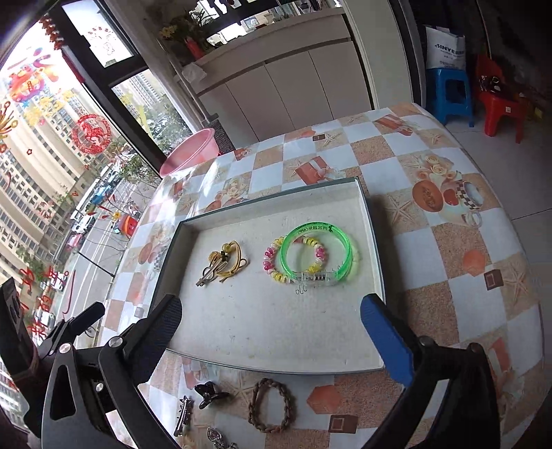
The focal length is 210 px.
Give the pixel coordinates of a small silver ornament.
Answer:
(216,437)

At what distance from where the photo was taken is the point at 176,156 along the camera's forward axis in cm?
116.7

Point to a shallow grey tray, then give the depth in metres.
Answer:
(276, 338), 0.201 metres

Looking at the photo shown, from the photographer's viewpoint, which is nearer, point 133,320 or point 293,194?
point 293,194

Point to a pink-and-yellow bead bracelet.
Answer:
[276,266]

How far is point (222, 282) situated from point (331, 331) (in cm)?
15.4

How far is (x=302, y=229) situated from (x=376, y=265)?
9.6cm

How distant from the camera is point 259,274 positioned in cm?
25.5

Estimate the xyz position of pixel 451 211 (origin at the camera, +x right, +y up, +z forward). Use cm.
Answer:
(21.8, 2.9, 18.4)

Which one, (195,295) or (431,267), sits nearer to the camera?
(431,267)

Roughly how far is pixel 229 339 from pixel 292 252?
0.13 meters

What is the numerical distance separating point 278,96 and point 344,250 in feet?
4.40

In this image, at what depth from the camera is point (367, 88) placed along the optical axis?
1.03 m

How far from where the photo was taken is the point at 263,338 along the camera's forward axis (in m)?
0.21

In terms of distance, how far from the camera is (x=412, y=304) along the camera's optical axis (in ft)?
0.54

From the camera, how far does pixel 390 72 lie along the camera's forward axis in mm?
802

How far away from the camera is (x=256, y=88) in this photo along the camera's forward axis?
114.3 cm

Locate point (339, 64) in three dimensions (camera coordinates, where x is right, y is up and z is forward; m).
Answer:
(0.425, 1.048, 0.926)

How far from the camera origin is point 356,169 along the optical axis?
29.1cm

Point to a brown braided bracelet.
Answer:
(273, 404)

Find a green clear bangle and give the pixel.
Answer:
[319,254]

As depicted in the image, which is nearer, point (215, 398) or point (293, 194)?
point (215, 398)

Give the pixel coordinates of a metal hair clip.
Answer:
[183, 416]
